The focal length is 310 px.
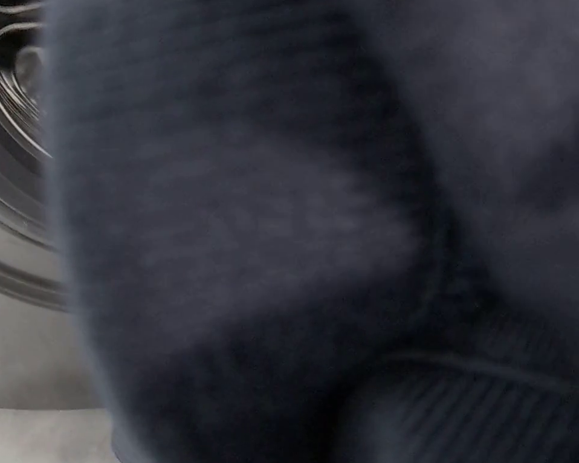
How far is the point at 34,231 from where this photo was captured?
0.631 ft

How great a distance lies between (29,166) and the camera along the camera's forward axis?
202 mm

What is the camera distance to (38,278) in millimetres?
218

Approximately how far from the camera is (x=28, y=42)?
11.80 inches

